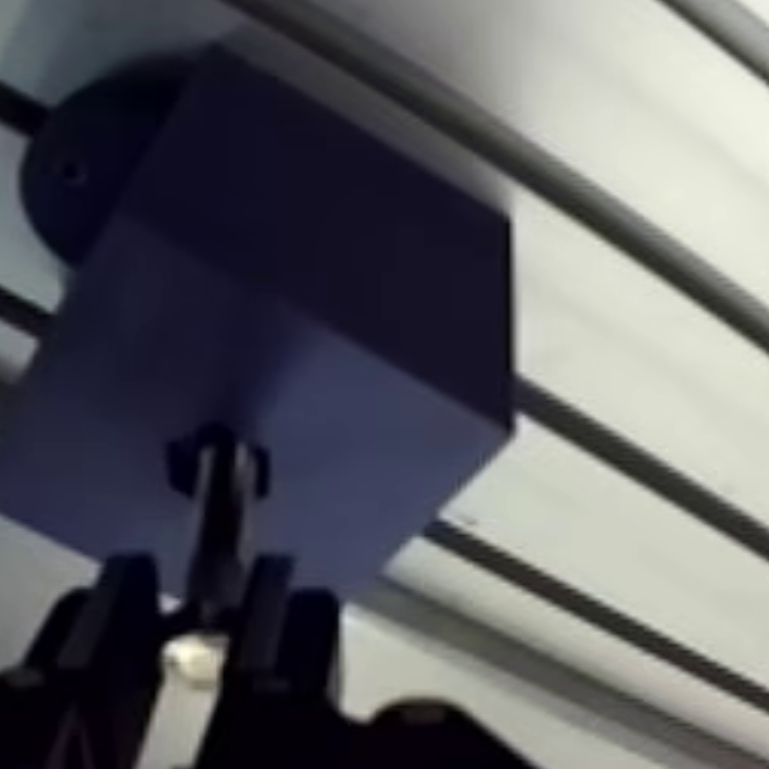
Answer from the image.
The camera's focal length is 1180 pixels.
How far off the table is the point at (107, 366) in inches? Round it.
3
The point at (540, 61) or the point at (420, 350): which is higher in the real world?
point at (420, 350)
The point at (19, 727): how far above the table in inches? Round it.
6
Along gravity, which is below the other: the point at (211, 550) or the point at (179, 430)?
point at (179, 430)
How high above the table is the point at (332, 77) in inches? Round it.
0
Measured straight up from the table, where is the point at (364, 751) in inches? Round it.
6
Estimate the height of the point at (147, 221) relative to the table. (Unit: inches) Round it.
3
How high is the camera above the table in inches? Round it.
9
